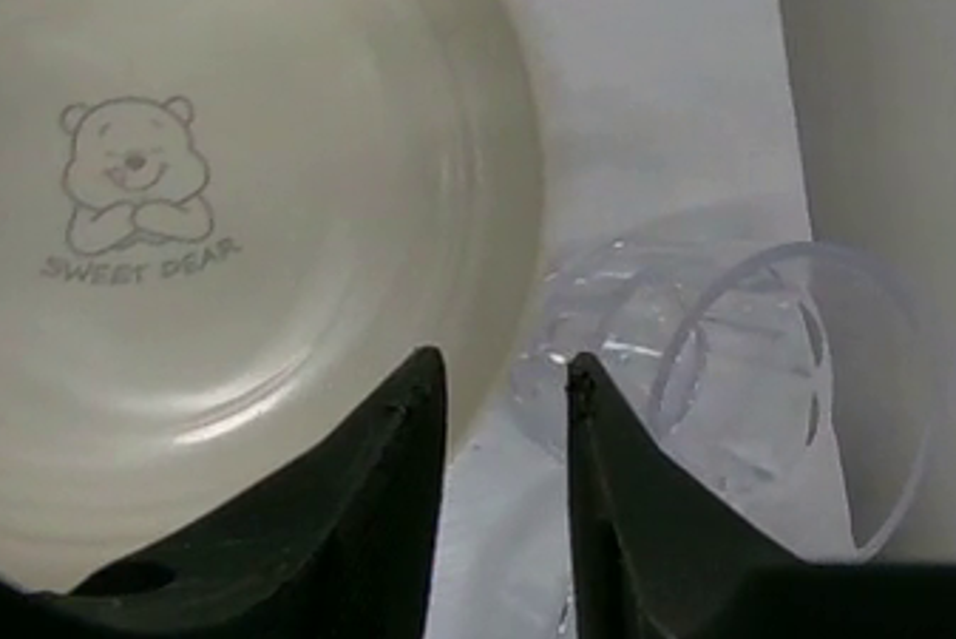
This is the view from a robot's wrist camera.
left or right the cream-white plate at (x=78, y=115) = Left.
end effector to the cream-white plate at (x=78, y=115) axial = 10.5 cm.
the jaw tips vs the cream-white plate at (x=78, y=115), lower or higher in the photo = Lower.
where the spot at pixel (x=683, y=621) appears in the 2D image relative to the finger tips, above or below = Below.
